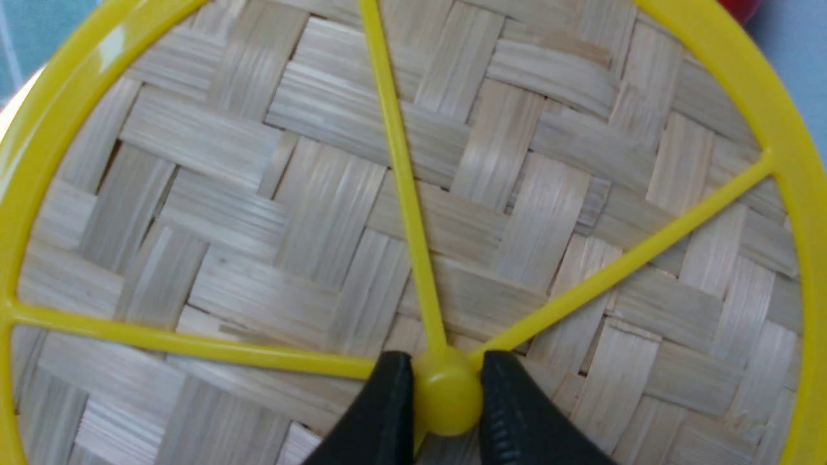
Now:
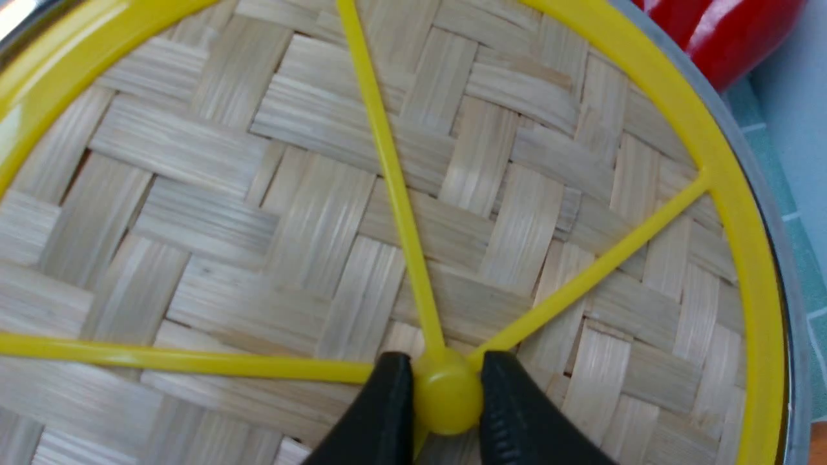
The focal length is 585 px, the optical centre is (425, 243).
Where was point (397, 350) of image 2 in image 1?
moved
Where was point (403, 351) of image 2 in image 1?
moved
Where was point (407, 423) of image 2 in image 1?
on the gripper
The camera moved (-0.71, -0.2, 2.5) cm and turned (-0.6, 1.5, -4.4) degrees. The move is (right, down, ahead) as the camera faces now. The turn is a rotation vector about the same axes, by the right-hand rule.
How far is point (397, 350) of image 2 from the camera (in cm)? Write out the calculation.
In image 1: it moved, so can't triangulate
Depth: about 11.4 cm
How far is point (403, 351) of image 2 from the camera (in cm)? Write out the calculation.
In image 1: it moved, so can't triangulate
Depth: about 11.4 cm
